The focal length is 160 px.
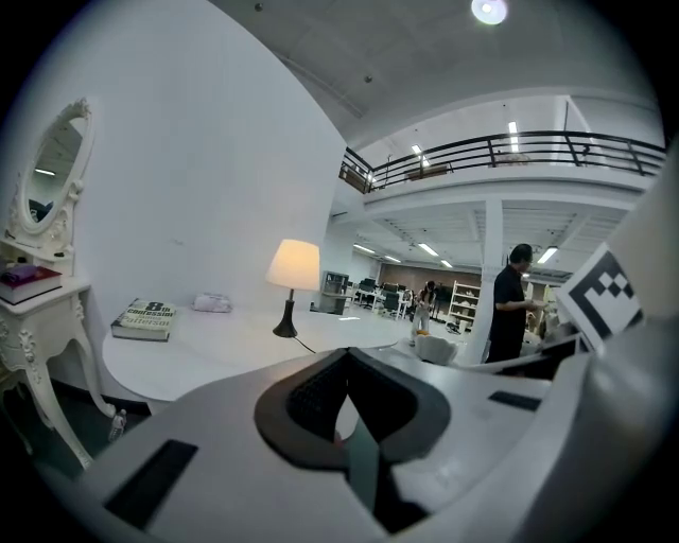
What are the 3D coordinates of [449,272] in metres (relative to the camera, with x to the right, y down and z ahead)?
(4.129, 0.048, 5.449)

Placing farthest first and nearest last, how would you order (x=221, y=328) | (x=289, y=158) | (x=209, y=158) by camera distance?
(x=289, y=158) > (x=209, y=158) > (x=221, y=328)

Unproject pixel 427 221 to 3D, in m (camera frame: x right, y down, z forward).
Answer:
(1.990, -1.154, 3.370)

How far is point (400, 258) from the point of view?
18.379ft

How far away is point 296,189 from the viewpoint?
2.902ft

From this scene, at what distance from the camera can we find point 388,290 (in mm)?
5617

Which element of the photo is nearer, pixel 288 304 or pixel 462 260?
pixel 288 304

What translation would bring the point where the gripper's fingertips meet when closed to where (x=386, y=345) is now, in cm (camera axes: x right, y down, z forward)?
(20.5, 29.5, 58.4)

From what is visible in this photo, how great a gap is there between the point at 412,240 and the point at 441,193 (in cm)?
251.6

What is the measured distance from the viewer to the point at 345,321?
0.945 meters

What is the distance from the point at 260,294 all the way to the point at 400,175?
3602 millimetres

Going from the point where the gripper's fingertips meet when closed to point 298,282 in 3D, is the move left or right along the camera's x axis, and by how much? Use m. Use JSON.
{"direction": "left", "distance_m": 0.153}

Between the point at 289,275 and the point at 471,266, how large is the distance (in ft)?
22.648

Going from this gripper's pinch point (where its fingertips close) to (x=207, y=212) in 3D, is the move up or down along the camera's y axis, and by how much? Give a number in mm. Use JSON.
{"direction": "up", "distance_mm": 331}

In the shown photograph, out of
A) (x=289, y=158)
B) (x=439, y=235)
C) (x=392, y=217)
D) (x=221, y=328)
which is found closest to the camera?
(x=221, y=328)

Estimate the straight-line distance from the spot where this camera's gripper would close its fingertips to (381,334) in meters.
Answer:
0.803

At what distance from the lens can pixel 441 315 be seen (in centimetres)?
554.3

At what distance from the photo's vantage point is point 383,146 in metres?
3.938

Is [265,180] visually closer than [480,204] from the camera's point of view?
Yes

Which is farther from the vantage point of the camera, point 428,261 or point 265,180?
point 428,261

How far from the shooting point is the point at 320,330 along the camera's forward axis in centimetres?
72.9

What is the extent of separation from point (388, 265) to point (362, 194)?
3.270m

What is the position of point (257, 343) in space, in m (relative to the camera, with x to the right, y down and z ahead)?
(-0.281, 0.243, 0.476)

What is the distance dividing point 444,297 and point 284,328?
6.480 metres

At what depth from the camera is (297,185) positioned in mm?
886

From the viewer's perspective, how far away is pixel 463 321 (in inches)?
201.14

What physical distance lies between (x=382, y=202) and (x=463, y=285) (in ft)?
15.227
